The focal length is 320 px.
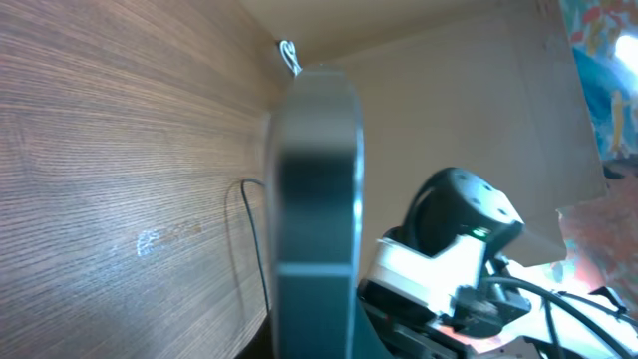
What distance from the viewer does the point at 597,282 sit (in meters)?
2.137

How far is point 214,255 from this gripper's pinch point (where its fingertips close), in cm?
27.4

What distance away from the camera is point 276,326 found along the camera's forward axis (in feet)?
0.199

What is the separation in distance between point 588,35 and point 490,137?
1.832 meters

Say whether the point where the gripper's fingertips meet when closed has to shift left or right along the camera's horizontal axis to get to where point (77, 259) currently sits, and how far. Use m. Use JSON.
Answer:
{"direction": "left", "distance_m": 0.150}

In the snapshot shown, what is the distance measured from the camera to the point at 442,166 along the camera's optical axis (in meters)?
0.966

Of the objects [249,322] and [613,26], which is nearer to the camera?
[249,322]

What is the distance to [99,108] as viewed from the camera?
243 mm

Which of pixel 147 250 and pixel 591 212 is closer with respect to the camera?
pixel 147 250

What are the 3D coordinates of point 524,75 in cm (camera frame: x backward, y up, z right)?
(-89.6, 29.4, 57.3)

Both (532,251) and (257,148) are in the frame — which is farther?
(532,251)

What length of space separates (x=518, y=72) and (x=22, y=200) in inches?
42.03

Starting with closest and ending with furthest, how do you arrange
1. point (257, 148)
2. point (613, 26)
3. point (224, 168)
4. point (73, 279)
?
1. point (73, 279)
2. point (224, 168)
3. point (257, 148)
4. point (613, 26)

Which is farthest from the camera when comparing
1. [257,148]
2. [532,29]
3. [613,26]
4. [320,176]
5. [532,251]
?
[613,26]

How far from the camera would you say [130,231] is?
0.243 metres

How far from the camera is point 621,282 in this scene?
2108mm

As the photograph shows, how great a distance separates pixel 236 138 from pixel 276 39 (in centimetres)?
46.3

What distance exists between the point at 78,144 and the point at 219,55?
0.302 metres

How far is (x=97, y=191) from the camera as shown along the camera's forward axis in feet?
0.735

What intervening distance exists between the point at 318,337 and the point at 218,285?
12.06 inches

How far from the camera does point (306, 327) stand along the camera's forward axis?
0.060m

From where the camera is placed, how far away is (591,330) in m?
0.321

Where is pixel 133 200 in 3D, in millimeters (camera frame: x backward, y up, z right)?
(-253, -16, -147)

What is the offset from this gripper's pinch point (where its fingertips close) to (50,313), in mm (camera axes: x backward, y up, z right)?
(-82, -40, -148)

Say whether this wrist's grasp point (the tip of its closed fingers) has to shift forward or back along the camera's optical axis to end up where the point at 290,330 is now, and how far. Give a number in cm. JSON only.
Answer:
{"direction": "back", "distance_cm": 3.5}

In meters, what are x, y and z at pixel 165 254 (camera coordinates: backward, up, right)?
(-0.274, -0.064, -0.131)

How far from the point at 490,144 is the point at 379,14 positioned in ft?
1.585
